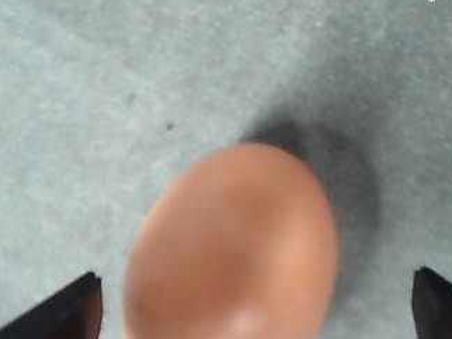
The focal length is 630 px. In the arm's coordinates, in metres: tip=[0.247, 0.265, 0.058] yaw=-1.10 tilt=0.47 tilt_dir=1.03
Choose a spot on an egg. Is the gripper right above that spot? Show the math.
Egg: pixel (232, 267)
Where the gripper would land: (261, 291)
Gap right in the image: about -0.004 m
Gap up in the image: about 0.005 m
Image right, in the arm's axes = (cos(yaw), sin(yaw)) = (cos(-1.10), sin(-1.10)) = (0.454, -0.891)
Image up, in the arm's axes = (-sin(yaw), cos(yaw)) = (0.891, 0.454)
Move = gap right * image right + gap up * image up = -0.004 * (0.454, -0.891) + 0.005 * (0.891, 0.454) = (0.003, 0.006) m
New position = tip + move = (0.247, 0.265) + (0.003, 0.006) = (0.250, 0.271) m
Distance to move = sqrt(0.003^2 + 0.006^2) = 0.007 m
Lined up (within 0.02 m)? 0.007 < 0.02, so yes
